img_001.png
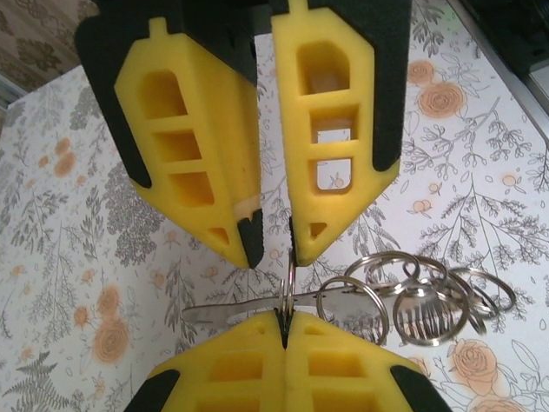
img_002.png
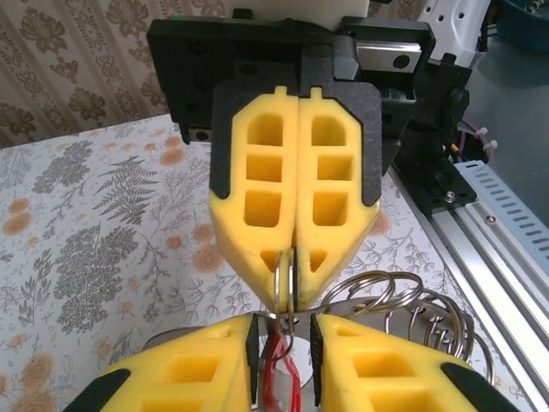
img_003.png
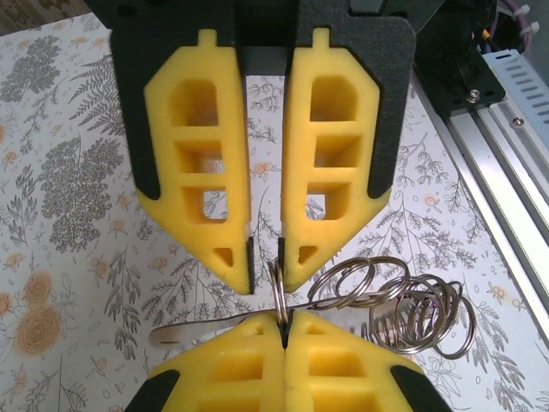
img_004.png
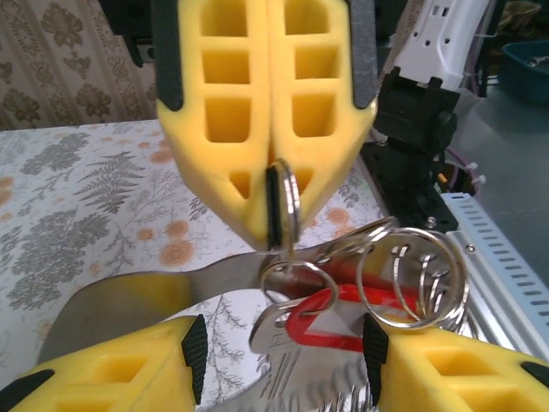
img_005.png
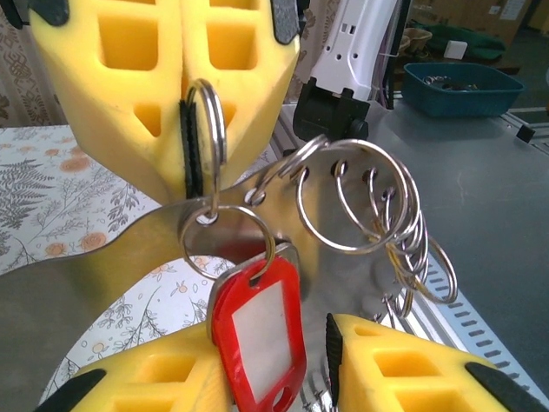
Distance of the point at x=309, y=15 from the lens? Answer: About 604 millimeters from the camera.
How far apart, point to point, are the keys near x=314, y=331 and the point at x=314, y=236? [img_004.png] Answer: approx 304 millimeters
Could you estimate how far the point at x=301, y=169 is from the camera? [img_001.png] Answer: Maybe 78 millimeters.
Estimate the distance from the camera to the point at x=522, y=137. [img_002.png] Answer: 476 millimeters.
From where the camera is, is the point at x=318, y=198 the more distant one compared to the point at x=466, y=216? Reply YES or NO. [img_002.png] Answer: NO.
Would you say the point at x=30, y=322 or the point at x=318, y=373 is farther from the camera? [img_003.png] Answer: That would be the point at x=30, y=322.
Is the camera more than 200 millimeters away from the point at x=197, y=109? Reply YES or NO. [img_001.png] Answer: NO.
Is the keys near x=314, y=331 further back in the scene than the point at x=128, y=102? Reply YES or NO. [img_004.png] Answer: NO.
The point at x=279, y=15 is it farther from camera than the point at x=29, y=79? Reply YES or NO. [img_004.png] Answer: NO.
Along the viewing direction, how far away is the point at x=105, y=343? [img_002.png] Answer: It's roughly 351 millimeters from the lens.
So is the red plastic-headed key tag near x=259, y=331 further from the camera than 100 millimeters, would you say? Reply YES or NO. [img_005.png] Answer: NO.
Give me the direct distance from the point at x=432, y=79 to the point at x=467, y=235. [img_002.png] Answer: It's about 179 millimeters.
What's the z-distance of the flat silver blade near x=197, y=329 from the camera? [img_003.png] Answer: Somewhere near 301 millimeters.
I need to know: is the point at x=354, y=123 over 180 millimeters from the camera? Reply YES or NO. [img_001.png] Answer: NO.
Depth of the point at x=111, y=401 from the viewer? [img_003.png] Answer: Looks like 287 millimeters.
